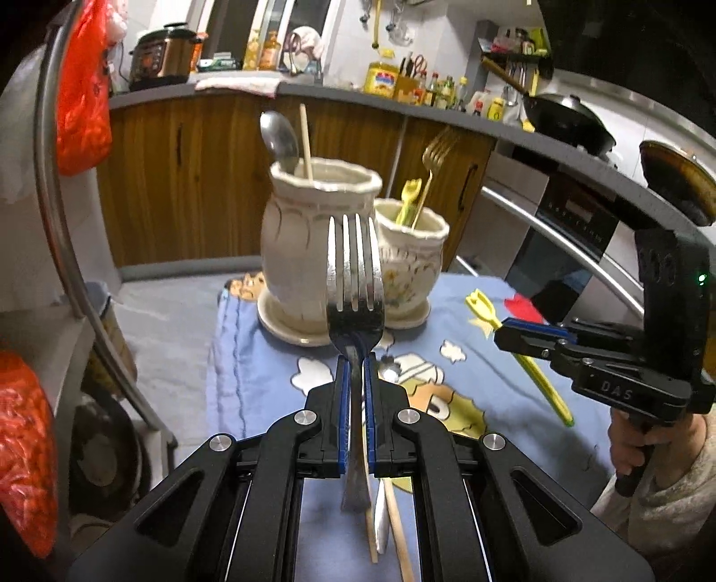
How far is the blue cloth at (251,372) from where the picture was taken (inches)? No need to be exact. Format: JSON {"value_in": 8}
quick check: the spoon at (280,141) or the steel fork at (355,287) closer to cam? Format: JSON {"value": "steel fork"}
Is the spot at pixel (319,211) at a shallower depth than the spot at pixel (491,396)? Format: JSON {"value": true}
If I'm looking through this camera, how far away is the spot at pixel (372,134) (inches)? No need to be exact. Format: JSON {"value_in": 36}
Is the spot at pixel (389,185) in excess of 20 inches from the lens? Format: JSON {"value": true}
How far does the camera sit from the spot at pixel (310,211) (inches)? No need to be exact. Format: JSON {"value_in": 7}
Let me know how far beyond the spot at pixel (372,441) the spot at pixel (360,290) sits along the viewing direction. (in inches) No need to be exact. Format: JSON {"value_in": 2}
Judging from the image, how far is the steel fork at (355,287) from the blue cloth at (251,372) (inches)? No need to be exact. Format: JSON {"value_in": 6}
